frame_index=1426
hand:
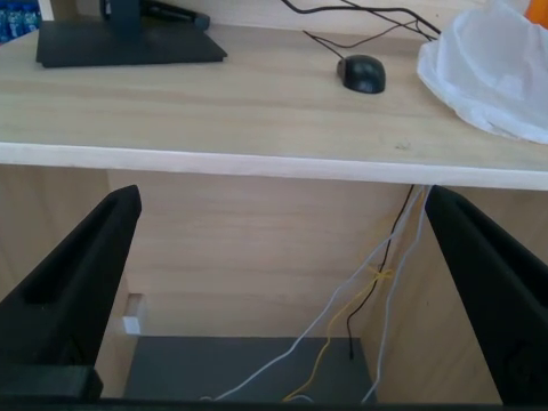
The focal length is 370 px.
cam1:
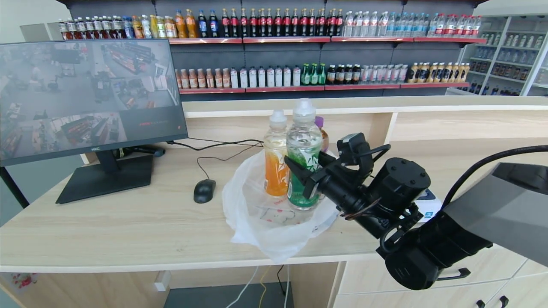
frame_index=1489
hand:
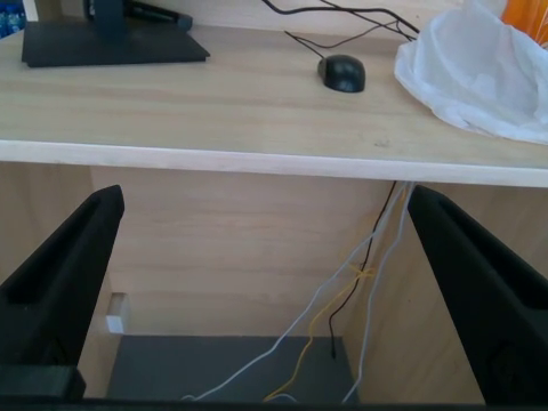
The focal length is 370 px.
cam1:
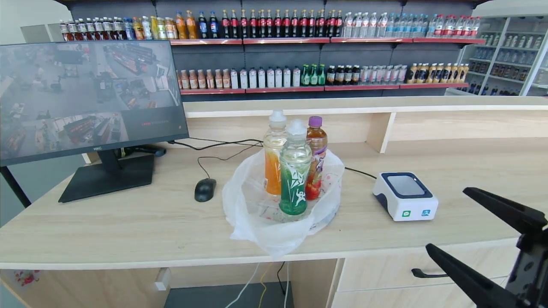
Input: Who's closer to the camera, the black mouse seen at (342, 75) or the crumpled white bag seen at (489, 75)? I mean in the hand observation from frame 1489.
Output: the crumpled white bag
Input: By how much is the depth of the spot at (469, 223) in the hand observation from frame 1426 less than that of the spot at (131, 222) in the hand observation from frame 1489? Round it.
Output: 79 cm
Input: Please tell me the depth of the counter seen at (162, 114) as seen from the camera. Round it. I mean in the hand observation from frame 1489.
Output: approx. 34 cm
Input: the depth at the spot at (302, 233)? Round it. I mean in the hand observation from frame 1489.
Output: approx. 99 cm
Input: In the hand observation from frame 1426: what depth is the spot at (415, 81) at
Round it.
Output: approx. 51 cm
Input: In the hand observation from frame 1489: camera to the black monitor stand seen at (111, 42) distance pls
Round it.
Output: approx. 48 cm
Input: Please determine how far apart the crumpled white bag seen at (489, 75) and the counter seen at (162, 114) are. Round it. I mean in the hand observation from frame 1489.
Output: approx. 32 cm
